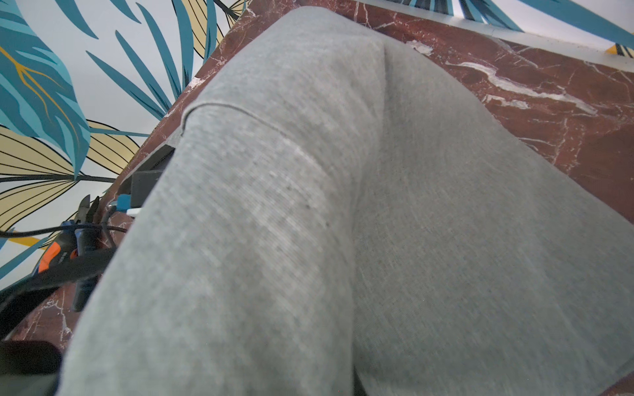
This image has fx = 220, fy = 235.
Q1. Quick one: depth of the point at (570,24)?
A1. Approximately 8.8 in.

Q2. The point at (466,64) — depth?
A2. Approximately 9.5 in.

Q3. Quick one: depth of the point at (91,174)?
A3. Approximately 15.1 in.

